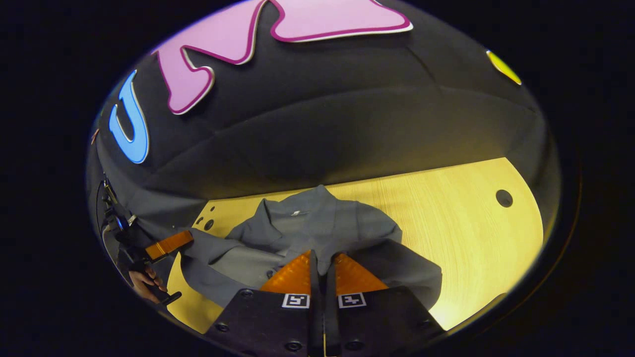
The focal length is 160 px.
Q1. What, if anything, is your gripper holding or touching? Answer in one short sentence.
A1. The fingertips appear to be pinching or touching the dark grey garment.

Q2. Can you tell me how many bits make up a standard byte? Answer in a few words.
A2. Eight bits

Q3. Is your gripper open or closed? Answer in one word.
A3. Closed

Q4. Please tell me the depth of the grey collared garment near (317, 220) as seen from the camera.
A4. 0.300 m

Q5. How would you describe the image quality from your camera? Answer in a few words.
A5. Fisheye view with dark edges, fairly clear

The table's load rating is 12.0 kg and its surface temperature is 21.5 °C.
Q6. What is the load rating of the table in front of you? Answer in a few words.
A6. 12.0 kg

